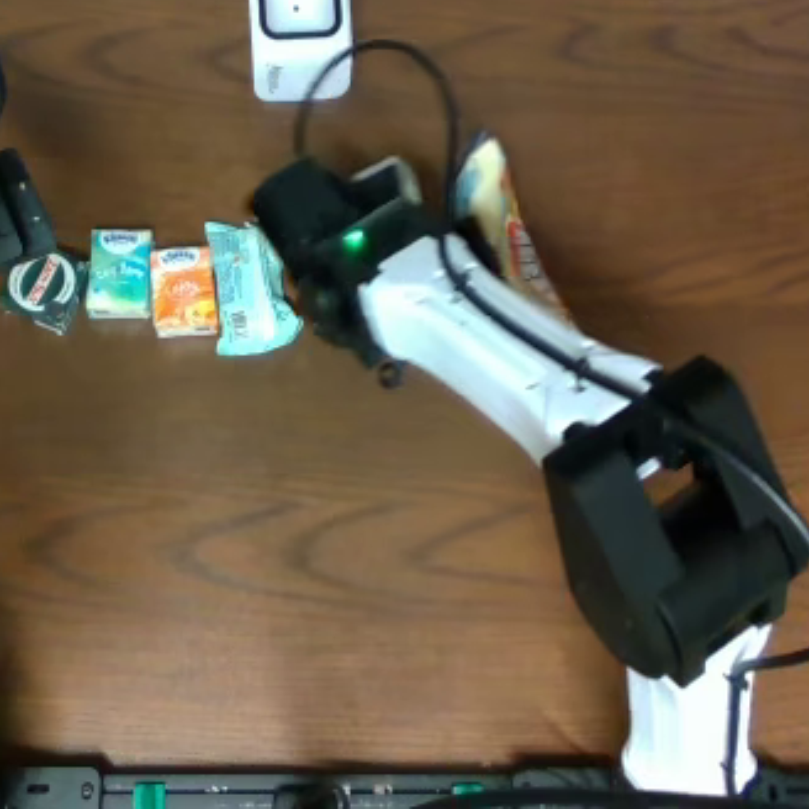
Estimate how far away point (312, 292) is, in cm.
66.2
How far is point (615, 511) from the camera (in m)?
0.48
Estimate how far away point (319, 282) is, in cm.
66.0
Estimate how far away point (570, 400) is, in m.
0.52
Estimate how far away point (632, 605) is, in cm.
49.5
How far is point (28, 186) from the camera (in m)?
0.67
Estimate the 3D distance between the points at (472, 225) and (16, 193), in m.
0.34
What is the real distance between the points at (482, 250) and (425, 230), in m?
0.18
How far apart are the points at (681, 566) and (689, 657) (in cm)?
4.6
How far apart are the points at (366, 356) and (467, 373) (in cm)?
26.0
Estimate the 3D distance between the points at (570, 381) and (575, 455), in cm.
4.9
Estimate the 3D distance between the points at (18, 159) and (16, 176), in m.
0.01
